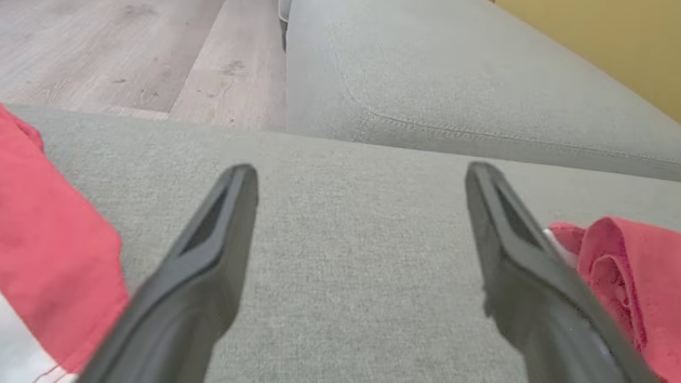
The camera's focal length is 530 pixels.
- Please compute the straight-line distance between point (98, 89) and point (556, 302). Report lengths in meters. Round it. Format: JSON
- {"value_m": 1.35}
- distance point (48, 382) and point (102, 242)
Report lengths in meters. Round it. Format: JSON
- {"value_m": 0.06}
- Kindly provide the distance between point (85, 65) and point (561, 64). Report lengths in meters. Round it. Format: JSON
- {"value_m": 1.15}
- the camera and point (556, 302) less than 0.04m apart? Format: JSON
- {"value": false}
